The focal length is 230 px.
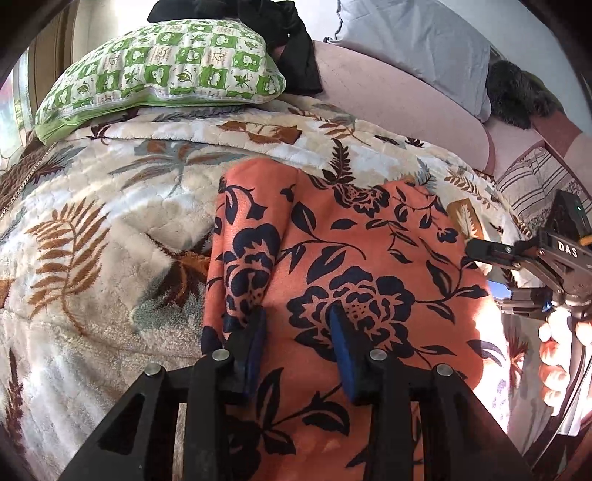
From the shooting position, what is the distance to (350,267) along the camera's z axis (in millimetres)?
138

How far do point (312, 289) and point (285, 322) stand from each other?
25mm

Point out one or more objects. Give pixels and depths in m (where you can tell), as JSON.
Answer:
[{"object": "leaf-patterned blanket", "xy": [111, 229], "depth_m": 0.155}, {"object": "striped cloth", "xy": [537, 181]}, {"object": "green-and-white checked pillow", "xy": [159, 74]}, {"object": "pink headboard", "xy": [389, 96], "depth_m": 0.417}, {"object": "black garment", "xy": [289, 44]}, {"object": "grey pillow", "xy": [414, 41]}]

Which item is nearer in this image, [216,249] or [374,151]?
[216,249]

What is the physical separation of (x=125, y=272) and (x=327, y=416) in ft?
0.536

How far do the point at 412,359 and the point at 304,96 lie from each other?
493 millimetres

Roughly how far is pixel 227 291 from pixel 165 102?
0.372 meters

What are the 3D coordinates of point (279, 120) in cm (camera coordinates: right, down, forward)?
(-2.9, -24.6, 36.5)

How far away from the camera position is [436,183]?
37.9 centimetres

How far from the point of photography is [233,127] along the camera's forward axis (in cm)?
29.0

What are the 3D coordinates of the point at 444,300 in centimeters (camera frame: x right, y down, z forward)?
(10.7, 3.3, 13.6)

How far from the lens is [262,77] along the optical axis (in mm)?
279

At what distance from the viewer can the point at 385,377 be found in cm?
6.4

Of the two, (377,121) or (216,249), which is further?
(377,121)

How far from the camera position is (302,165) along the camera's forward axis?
0.281 meters

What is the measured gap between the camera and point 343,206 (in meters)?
0.184

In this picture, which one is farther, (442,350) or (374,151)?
(374,151)

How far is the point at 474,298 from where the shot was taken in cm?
13.7
